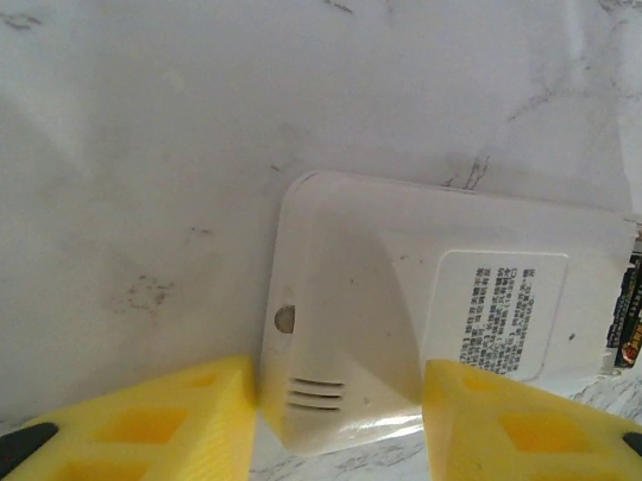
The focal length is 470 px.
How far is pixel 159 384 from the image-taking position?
0.08 meters

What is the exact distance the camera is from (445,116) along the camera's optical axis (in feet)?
0.34

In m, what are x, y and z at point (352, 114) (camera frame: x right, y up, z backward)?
(0.006, 0.025, -0.092)

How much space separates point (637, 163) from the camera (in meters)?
0.14

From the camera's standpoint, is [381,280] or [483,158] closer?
[381,280]

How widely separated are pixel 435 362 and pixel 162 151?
6.2cm

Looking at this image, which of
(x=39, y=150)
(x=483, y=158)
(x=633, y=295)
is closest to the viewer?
(x=39, y=150)

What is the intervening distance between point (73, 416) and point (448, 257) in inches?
2.64

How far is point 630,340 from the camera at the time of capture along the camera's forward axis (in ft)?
0.45

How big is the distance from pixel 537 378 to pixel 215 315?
7.9 cm

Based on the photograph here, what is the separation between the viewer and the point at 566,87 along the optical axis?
0.12 m

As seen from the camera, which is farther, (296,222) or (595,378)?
(595,378)

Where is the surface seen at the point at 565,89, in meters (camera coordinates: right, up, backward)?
(0.065, 0.040, -0.120)

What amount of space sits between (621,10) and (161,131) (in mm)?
127

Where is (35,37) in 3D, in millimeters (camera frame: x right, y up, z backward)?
(-40, 29, -66)

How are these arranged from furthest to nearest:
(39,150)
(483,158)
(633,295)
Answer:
(633,295), (483,158), (39,150)

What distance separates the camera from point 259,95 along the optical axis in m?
0.08

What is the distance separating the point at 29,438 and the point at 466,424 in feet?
0.20

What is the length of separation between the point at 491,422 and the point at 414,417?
30mm

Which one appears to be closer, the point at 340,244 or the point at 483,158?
the point at 340,244

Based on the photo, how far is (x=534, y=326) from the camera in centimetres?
10.6

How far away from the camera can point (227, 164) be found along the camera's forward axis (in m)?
0.08

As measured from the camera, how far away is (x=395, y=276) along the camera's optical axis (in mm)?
83
